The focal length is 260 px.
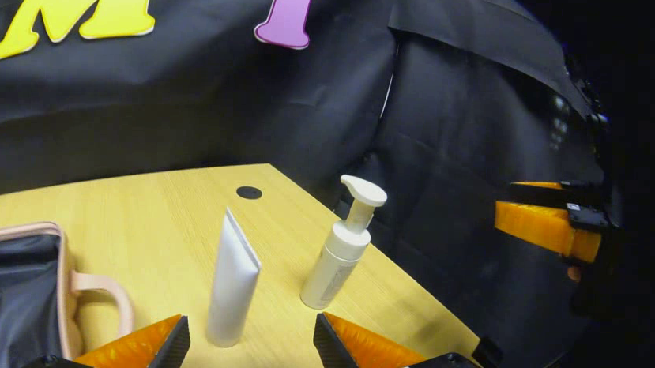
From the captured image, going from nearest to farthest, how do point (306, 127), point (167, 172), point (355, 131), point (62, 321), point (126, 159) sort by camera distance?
1. point (62, 321)
2. point (126, 159)
3. point (167, 172)
4. point (306, 127)
5. point (355, 131)

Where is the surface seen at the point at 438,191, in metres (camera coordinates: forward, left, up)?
(0.754, -0.360, -0.016)

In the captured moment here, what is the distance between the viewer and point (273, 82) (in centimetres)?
54.4

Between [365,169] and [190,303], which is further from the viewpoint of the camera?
[365,169]

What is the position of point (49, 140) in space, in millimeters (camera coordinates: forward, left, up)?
(236, 487, 125)

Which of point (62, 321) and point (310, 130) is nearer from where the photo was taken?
point (62, 321)

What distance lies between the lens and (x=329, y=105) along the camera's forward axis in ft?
2.245

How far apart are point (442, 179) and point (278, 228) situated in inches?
22.45

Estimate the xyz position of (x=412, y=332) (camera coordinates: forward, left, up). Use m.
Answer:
(0.284, -0.138, -0.225)

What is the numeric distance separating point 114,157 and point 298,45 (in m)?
0.512

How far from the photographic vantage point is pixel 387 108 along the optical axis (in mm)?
760

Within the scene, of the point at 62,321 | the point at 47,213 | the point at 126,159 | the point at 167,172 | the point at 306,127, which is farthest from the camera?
the point at 306,127

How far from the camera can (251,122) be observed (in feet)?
1.822

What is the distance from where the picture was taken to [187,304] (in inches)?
8.55

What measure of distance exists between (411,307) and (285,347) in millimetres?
212

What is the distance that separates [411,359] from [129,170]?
1.839ft

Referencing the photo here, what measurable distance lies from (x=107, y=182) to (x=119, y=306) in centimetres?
36.8

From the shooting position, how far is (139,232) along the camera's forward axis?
0.286m

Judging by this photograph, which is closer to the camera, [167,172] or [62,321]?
[62,321]

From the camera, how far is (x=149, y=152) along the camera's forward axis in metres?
0.417

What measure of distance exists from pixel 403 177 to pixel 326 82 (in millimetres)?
370

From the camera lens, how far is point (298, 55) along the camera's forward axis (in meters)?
0.552

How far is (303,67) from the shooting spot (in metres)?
0.576
